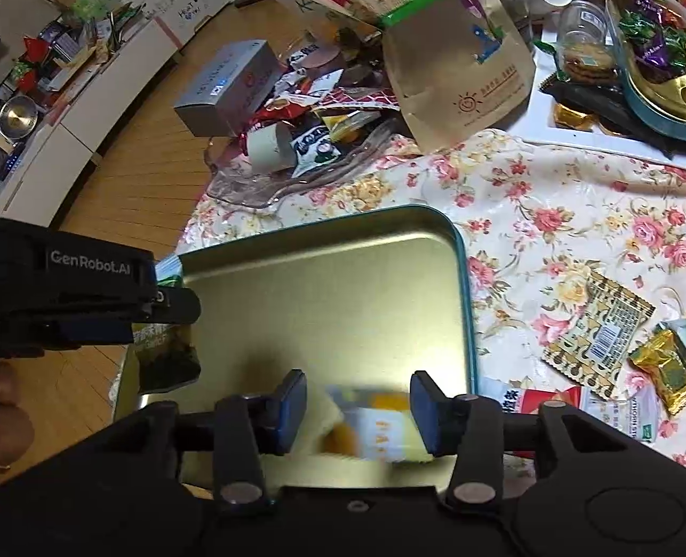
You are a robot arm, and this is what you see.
shallower of the spot at pixel x=237, y=81 and the spot at pixel x=321, y=337 - the spot at pixel x=321, y=337
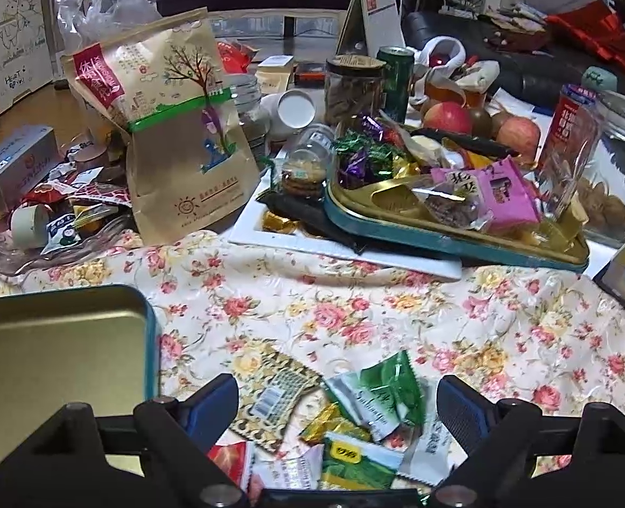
shallower of the spot at pixel x=152, y=389 and the spot at pixel x=571, y=30 - the spot at pixel x=152, y=389
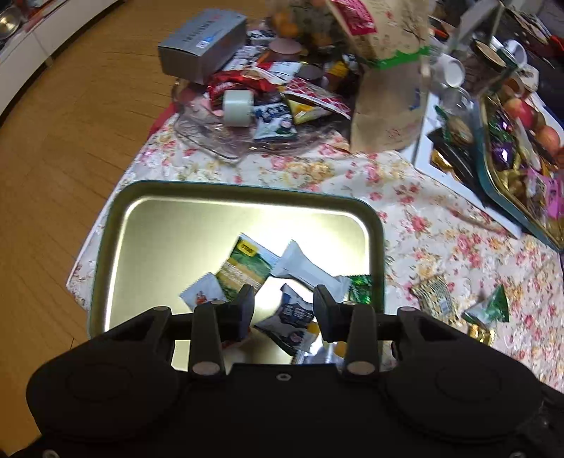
shallower of the spot at pixel x=463, y=48 and the spot at pixel x=181, y=331 - the spot at pixel x=181, y=331
